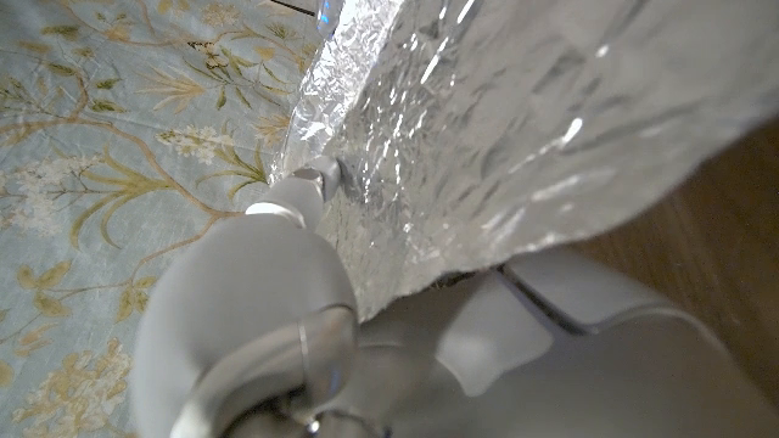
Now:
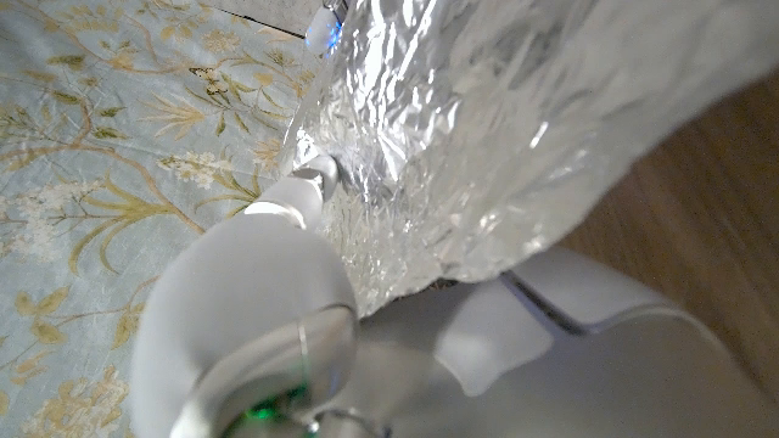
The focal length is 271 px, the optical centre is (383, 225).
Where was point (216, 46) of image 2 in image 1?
[214, 20]
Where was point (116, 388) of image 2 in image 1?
[120, 362]
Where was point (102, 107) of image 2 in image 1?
[99, 79]
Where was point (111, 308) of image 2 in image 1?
[113, 282]
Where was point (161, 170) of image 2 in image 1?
[161, 145]
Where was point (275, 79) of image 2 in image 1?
[277, 53]
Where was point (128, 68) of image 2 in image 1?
[124, 40]
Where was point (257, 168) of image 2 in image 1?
[259, 144]
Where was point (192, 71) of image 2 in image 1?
[191, 45]
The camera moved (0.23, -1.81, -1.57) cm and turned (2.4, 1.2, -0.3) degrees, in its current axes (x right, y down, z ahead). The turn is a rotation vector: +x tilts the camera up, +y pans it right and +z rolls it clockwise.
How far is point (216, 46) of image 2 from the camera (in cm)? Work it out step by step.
In image 1: (214, 20)
Lens distortion: small, but non-square pixels can throw off triangulation
Depth by eye ≈ 63.0 cm
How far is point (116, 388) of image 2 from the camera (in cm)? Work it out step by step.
In image 1: (120, 362)
Lens distortion: small, but non-square pixels can throw off triangulation
Depth by eye ≈ 30.1 cm
